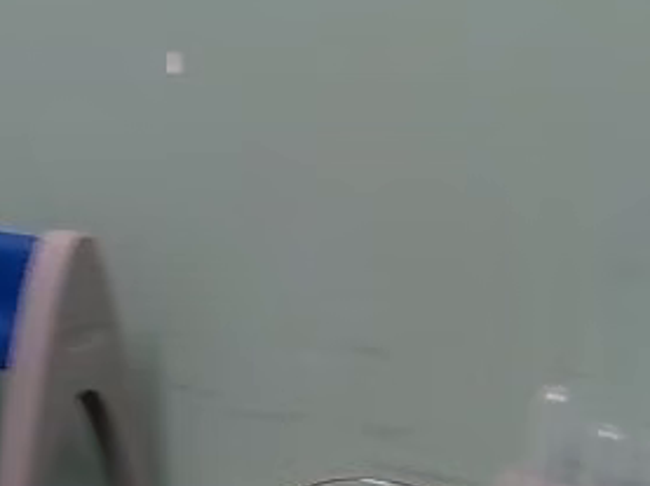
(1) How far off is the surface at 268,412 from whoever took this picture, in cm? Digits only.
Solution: 50.4
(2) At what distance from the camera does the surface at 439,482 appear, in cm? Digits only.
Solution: 45.6
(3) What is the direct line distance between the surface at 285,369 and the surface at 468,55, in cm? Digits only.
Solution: 18.9
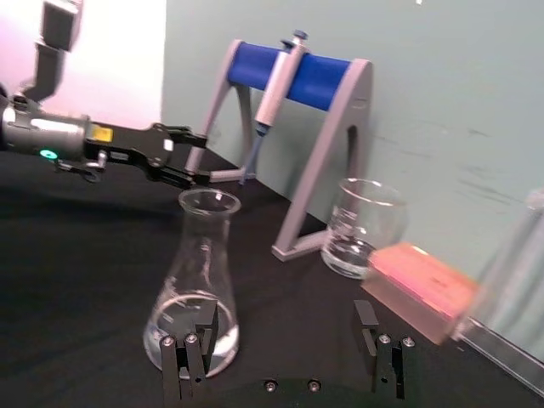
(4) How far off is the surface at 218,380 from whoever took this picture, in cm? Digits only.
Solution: 27.9
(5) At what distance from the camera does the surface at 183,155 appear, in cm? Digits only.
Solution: 80.3
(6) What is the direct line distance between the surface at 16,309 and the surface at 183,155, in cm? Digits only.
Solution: 54.5
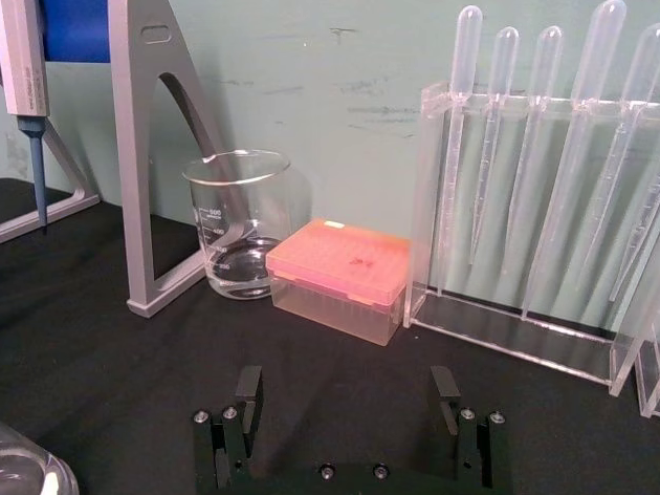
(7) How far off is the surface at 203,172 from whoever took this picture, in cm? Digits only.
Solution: 37.4
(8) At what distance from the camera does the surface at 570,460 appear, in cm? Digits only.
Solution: 23.6
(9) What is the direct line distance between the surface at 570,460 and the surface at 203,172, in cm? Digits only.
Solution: 34.6
